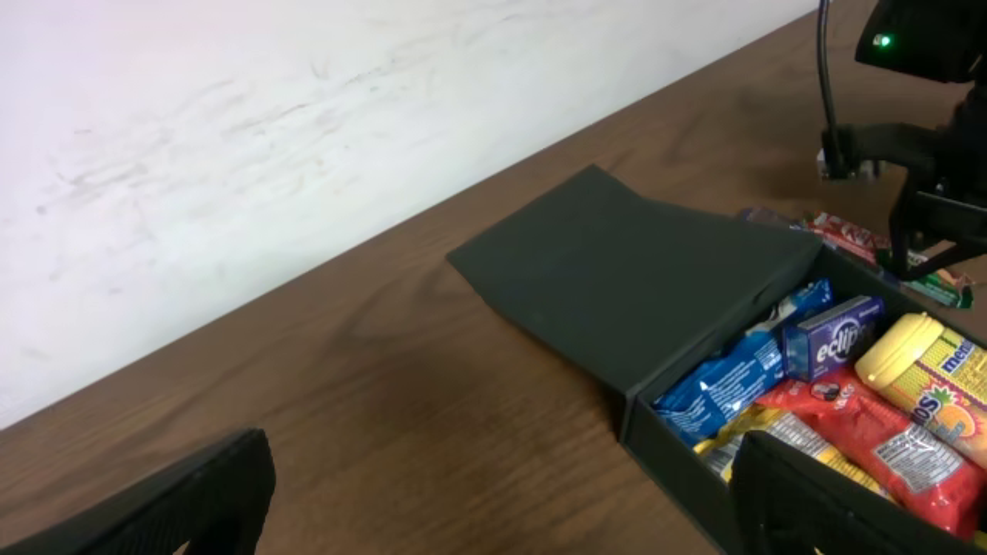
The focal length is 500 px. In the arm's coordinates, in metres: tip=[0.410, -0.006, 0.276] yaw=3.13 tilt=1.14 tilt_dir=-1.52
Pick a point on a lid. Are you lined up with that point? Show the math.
Lid: at (913, 333)
Spot straight below the gripper: below the picture
Error right in the picture ≈ 0.241 m
Error up in the picture ≈ 0.138 m
Picture right, in the arm's axes = (cos(yaw), sin(yaw)) = (cos(3.13), sin(3.13)) = (-1.000, 0.012)
Picture up, in the arm's axes = (-sin(yaw), cos(yaw)) = (-0.012, -1.000)
Move = error right × picture right + error up × picture up = 0.241 × (-1.000, 0.012) + 0.138 × (-0.012, -1.000) = (-0.243, -0.135) m
Goal = tip + move = (0.410, -0.006) + (-0.243, -0.135) = (0.167, -0.141) m
Length of the move = √((-0.243)² + (-0.135)²) = 0.278 m
Lined up (within 0.02 m)? 0.278 ≥ 0.02, so no
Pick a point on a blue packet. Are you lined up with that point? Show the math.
Blue packet: at (734, 376)
Spot straight below the gripper: below the picture
Error right in the picture ≈ 0.139 m
Error up in the picture ≈ 0.132 m
Picture right, in the arm's axes = (cos(yaw), sin(yaw)) = (cos(3.13), sin(3.13)) = (-1.000, 0.012)
Picture up, in the arm's axes = (-sin(yaw), cos(yaw)) = (-0.012, -1.000)
Move = error right × picture right + error up × picture up = 0.139 × (-1.000, 0.012) + 0.132 × (-0.012, -1.000) = (-0.141, -0.130) m
Goal = tip + move = (0.410, -0.006) + (-0.141, -0.130) = (0.269, -0.136) m
Length of the move = √((-0.141)² + (-0.130)²) = 0.192 m
Lined up (within 0.02 m)? 0.192 ≥ 0.02, so no
